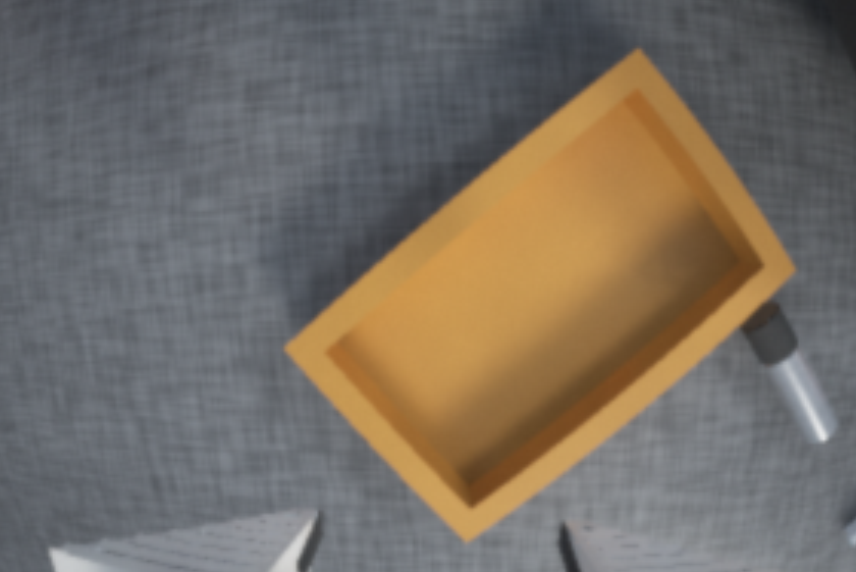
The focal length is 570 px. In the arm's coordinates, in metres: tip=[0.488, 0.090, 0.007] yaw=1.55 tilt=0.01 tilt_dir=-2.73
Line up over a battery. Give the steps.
Battery: at (790, 371)
Spot straight below the gripper: (446, 437)
Gap right in the picture ≈ 0.104 m
Gap up in the picture ≈ 0.026 m
Picture right, in the arm's axes = (cos(yaw), sin(yaw)) = (cos(1.55), sin(1.55)) = (0.021, 1.000)
Picture up, in the arm's axes = (-sin(yaw), cos(yaw)) = (-1.000, 0.021)
Move = gap right × picture right + gap up × picture up = 0.104 × (0.021, 1.000) + 0.026 × (-1.000, 0.021) = (-0.024, 0.105) m
Target = tip + move = (0.488, 0.090) + (-0.024, 0.105) = (0.464, 0.195) m
Length of the move = √((-0.024)² + 0.105²) = 0.108 m
Lined up before the move (within 0.02 m)? 0.108 ≥ 0.02, so no
